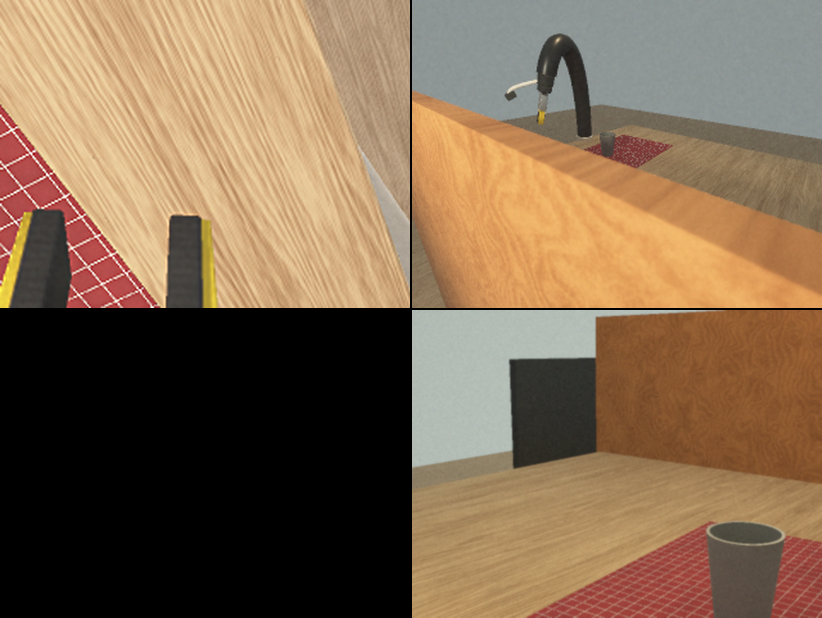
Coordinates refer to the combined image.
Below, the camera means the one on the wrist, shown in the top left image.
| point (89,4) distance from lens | 25.7 centimetres |
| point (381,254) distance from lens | 35.7 centimetres |
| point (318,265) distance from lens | 35.6 centimetres |
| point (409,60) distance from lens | 119.4 centimetres |
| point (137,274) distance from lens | 34.3 centimetres |
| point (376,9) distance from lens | 112.8 centimetres |
